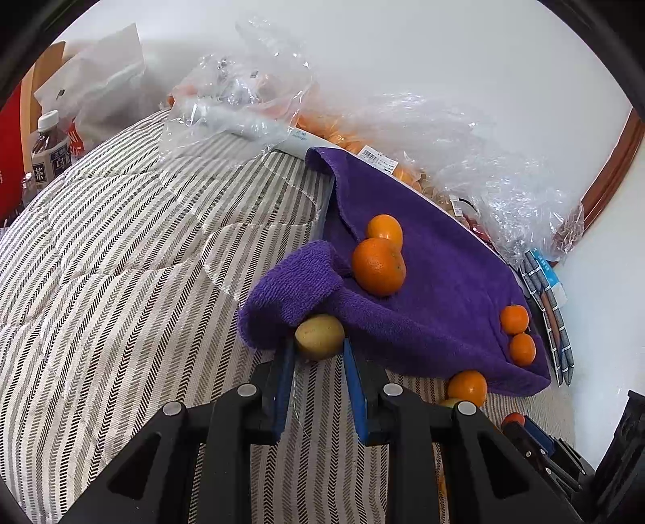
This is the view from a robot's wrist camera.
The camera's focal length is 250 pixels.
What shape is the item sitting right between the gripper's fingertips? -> Rounded, slightly oval
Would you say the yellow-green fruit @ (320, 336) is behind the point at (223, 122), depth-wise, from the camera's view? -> No.
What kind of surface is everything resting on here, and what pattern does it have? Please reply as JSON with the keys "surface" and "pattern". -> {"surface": "quilted fabric, like a bed cover", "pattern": "stripes"}
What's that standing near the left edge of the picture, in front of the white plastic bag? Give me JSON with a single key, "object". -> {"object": "dark bottle with a white cap"}
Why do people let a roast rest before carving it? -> Resting helps the meat hold on to its juices when it's cut.
